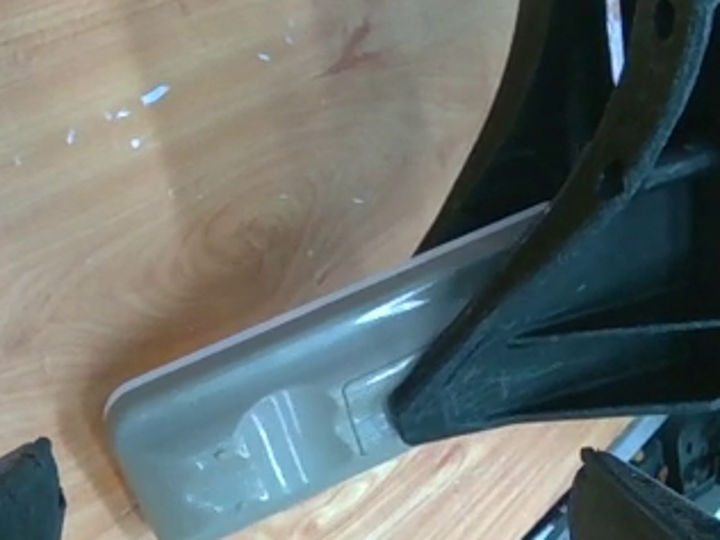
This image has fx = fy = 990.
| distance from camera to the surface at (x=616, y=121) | 20.4 centimetres |
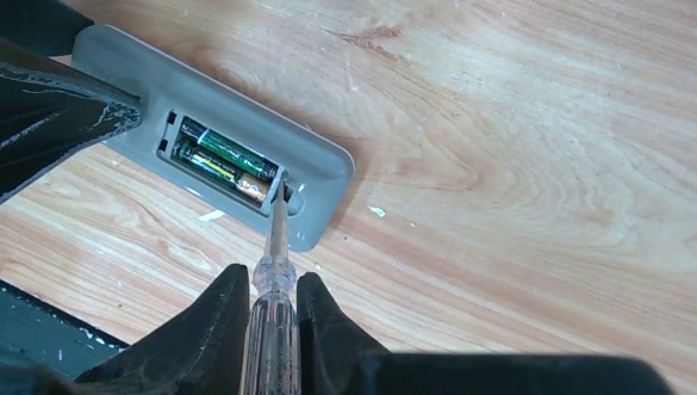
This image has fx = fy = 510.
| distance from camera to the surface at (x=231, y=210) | 21.9 centimetres |
